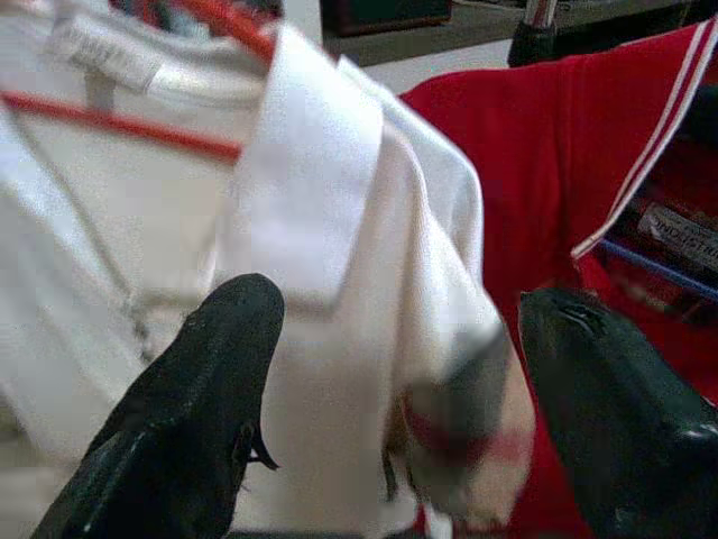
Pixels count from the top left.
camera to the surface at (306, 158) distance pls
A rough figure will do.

14 cm.

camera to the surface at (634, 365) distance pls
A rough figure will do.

7 cm.

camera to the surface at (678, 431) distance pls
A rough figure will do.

6 cm.

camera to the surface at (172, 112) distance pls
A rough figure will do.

19 cm.

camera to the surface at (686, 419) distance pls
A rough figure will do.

6 cm.

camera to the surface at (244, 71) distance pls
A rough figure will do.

17 cm.

